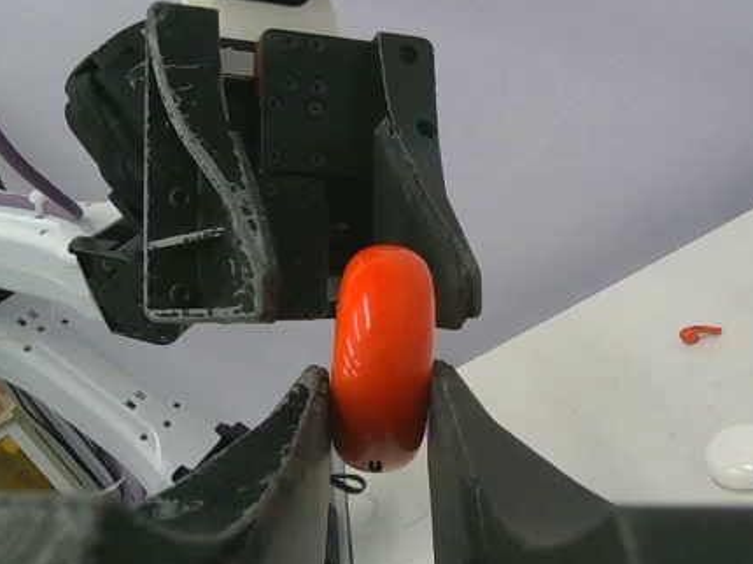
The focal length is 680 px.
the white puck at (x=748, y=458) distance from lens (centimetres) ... 42.3
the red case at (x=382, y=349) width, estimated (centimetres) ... 2.0
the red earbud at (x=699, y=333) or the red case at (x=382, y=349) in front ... red case
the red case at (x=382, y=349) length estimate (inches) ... 1.7
